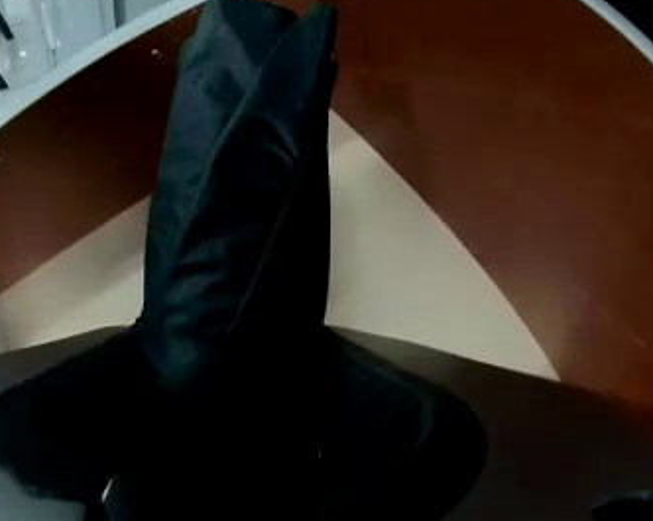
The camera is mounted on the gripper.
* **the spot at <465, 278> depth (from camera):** 6.8 in
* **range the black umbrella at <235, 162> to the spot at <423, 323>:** 5.3 in
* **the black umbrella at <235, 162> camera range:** 2.7 in
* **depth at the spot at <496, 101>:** 4.2 in
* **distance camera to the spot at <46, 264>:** 5.3 in
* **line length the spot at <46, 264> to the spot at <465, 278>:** 9.9 in
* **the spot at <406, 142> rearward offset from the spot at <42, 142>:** 3.2 in
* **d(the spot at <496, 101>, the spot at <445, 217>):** 3.0 in
